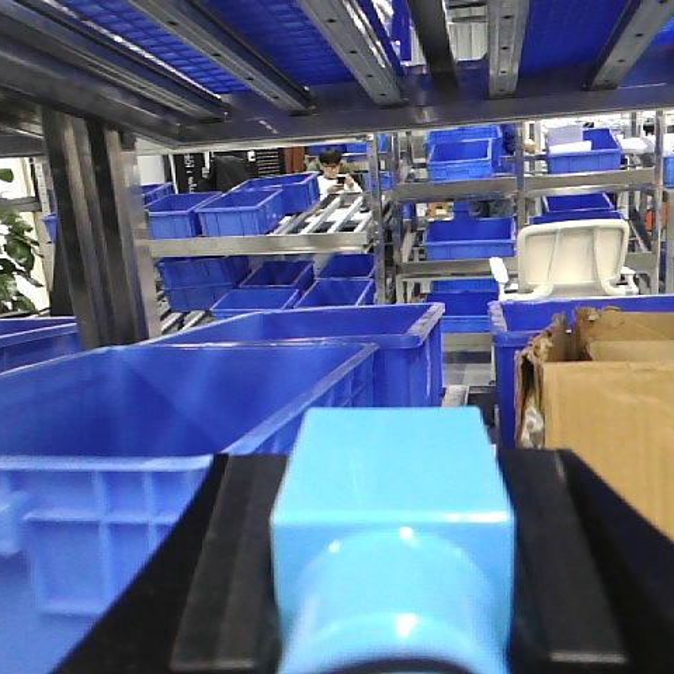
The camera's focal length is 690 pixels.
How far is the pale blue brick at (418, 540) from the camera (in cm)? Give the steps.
True size ≈ 3.0 cm
Edge pixels: (273, 540), (514, 540)
Size in the image = 514 − 273 = 241 px
Distance from the camera = focal length × true size ÷ size in the image = 690 × 3.0 ÷ 241 = 8.6 cm
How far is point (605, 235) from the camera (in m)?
2.566
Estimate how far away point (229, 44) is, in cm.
76.6
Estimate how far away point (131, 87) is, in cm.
89.5
